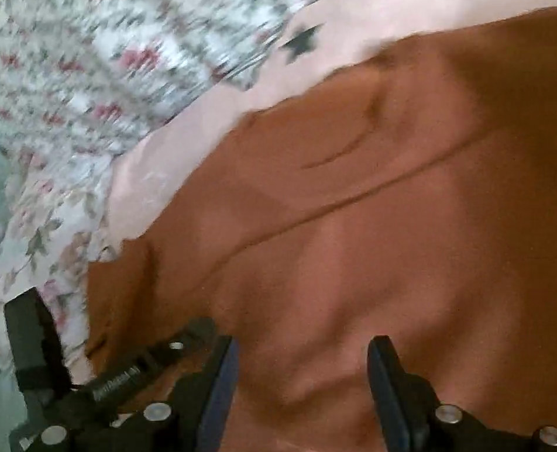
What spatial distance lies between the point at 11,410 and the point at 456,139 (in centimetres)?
85.4

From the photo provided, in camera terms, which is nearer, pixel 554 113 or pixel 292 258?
pixel 554 113

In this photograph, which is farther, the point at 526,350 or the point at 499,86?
the point at 499,86

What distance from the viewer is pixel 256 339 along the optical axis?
9.72 inches

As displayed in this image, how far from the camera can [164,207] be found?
414 millimetres

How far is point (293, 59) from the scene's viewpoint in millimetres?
309

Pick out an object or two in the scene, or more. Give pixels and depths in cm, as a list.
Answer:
- sweater (510, 218): 15.7 cm

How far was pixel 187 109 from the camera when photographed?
0.435m

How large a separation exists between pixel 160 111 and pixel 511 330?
1.566 feet

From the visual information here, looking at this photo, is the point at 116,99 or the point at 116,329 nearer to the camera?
the point at 116,329

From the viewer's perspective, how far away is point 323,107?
25.7 cm

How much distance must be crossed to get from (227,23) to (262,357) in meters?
0.328

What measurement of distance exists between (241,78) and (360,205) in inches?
8.51

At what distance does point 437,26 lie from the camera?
0.225 metres

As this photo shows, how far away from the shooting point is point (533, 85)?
0.156m

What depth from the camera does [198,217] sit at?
0.337 metres

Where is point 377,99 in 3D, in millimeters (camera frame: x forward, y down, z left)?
(229, -88, -66)

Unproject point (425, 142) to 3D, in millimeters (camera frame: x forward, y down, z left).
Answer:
(205, -53, -90)
